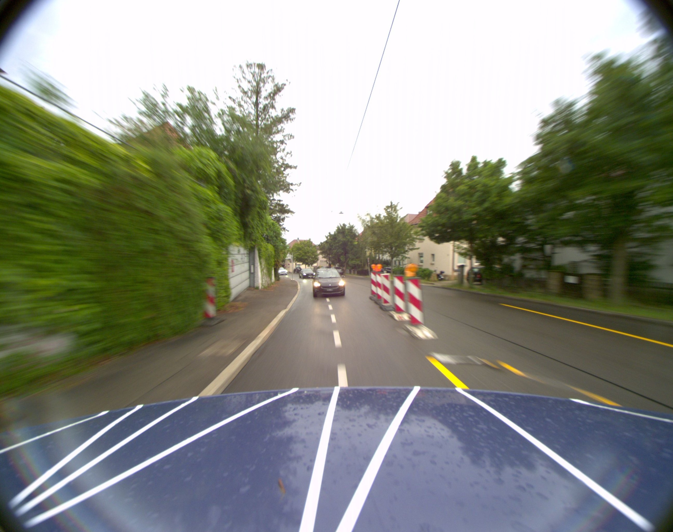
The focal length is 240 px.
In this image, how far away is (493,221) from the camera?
1224 cm

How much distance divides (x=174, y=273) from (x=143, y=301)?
27.4 inches

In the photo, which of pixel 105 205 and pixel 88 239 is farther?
pixel 105 205

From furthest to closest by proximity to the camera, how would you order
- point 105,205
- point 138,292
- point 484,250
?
1. point 484,250
2. point 138,292
3. point 105,205

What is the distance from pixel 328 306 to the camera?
9.79 meters

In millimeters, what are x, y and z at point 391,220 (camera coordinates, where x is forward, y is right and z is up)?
(25089, 5657, 5118)

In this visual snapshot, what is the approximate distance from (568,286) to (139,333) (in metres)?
17.2

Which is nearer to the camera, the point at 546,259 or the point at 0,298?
the point at 0,298

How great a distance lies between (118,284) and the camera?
12.3ft

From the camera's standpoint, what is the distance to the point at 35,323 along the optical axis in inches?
116

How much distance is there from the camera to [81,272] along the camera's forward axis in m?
3.37

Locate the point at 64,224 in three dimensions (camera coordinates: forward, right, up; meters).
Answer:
(3.23, -3.74, 0.60)

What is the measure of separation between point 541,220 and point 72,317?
13492mm

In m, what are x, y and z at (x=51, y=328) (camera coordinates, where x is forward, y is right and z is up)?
(3.05, -3.69, -0.77)

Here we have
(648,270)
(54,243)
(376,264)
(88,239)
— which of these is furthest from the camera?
(376,264)

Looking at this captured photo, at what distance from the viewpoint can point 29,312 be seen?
2862 millimetres

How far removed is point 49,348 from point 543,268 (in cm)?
1829

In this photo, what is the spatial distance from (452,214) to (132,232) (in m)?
13.4

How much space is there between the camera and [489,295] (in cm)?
1148

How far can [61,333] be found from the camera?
3.18 metres

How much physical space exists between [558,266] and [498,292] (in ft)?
14.6

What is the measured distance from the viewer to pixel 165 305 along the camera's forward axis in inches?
177
